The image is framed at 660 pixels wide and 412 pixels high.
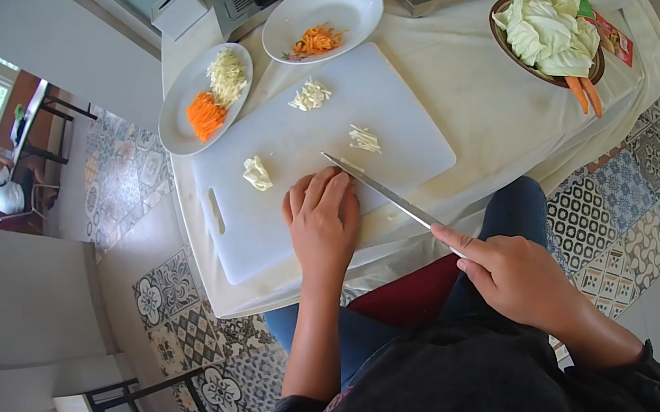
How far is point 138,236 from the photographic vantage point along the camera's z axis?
1.55 meters

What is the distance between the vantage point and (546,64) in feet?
0.86

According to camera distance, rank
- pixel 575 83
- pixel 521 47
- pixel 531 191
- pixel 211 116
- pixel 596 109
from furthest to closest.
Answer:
pixel 531 191 > pixel 211 116 > pixel 521 47 > pixel 575 83 > pixel 596 109

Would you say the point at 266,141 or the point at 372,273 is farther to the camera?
the point at 372,273

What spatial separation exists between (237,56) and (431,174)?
38.7cm

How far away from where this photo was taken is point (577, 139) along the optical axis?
1.357 ft

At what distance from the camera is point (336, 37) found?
16.06 inches

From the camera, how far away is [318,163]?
0.38m

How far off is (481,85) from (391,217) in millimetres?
222

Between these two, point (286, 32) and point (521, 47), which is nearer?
point (521, 47)

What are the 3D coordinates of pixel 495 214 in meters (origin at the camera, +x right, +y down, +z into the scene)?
(0.347, 0.016, 0.545)

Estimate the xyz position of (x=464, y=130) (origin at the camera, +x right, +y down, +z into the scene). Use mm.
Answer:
(170, -98, 334)

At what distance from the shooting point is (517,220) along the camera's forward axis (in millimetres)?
483

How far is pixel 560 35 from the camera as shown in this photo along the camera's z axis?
0.743ft

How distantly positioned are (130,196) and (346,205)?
1907 mm

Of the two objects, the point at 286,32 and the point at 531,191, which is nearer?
the point at 286,32

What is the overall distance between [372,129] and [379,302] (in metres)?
0.41

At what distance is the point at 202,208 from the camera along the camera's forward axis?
43.5 centimetres

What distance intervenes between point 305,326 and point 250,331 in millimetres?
993

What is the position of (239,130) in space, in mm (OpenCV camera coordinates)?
(-143, -118, 431)

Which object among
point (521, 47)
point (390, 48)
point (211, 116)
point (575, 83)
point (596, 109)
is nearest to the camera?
point (596, 109)

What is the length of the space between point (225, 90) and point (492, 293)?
465mm

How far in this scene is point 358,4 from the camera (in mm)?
401
